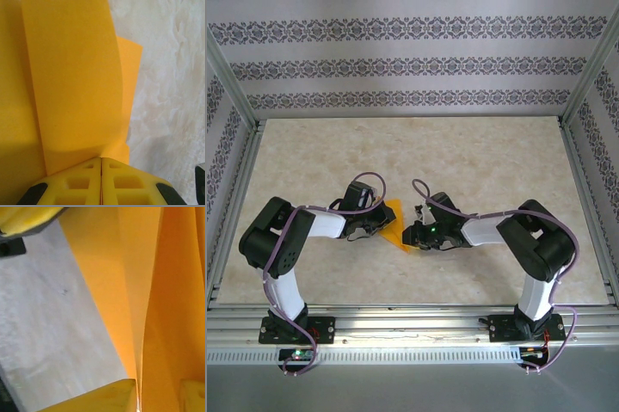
What depth would a depth sensor at the camera report for the paper at <172, 248>? Reply in plain English.
The camera is separated from the paper at <172, 248> by 8.1 centimeters.
In terms of distance to the camera, which is greater: the spot at pixel <13, 392> or the spot at pixel <43, 233>? Reply in plain English.
Looking at the spot at pixel <13, 392> and the spot at pixel <43, 233>, the one further back is the spot at pixel <13, 392>.
How much distance separates the camera from the spot at pixel <38, 394>? Reply in plain English.
The range from the camera to the spot at pixel <38, 394> is 27.6 centimeters.
